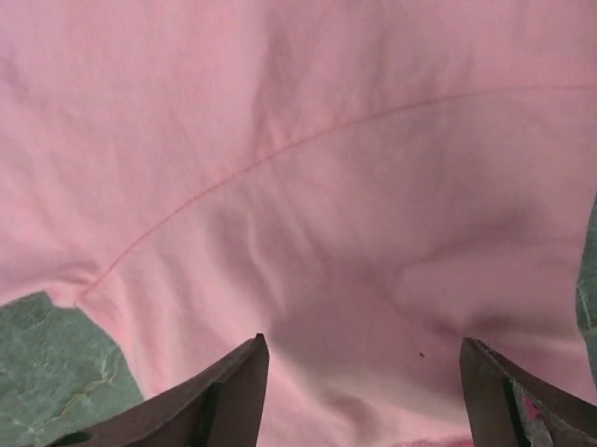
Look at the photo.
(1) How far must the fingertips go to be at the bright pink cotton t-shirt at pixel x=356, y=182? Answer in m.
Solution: 0.058
